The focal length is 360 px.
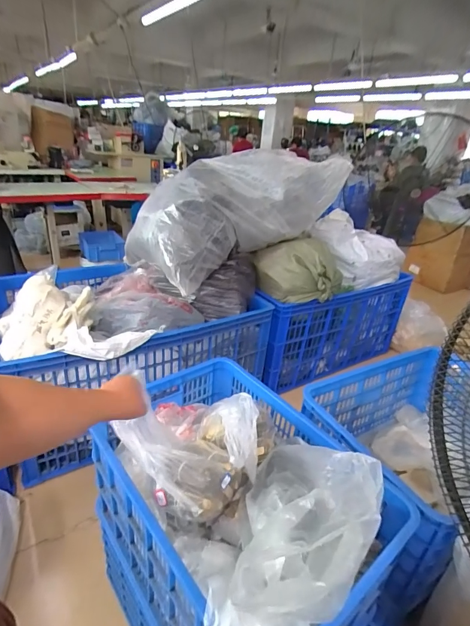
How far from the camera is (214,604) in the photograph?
49.3 cm

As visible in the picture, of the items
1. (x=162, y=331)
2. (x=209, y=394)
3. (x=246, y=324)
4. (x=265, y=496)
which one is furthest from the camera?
(x=246, y=324)

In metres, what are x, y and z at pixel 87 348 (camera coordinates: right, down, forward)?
(-0.451, 0.107, 1.089)

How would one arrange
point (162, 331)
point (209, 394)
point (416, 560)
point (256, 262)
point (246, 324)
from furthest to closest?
point (256, 262), point (246, 324), point (162, 331), point (209, 394), point (416, 560)

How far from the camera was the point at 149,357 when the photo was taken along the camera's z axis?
1.26m

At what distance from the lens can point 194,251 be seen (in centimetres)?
126.9

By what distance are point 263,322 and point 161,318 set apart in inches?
17.33

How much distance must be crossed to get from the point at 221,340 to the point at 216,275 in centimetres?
27.2

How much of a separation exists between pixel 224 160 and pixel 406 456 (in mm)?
1230

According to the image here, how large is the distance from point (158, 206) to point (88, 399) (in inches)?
39.31

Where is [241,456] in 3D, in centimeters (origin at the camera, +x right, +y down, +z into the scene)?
(1.3, 27.5, 68.8)

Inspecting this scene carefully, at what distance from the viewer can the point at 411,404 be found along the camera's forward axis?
4.166ft

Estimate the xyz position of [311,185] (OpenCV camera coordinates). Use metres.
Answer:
(0.313, -0.527, 1.456)

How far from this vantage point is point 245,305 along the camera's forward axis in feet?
4.93

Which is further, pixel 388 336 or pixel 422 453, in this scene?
pixel 388 336

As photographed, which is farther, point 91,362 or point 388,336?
point 388,336

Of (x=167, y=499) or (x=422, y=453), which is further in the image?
(x=422, y=453)

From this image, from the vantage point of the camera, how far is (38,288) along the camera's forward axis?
1.19 metres

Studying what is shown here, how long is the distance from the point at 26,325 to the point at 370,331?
1.73 metres

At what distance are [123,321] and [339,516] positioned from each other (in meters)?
0.96

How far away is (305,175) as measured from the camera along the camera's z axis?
142.1 cm

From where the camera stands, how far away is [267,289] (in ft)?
5.28

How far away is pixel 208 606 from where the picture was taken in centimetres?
49.1
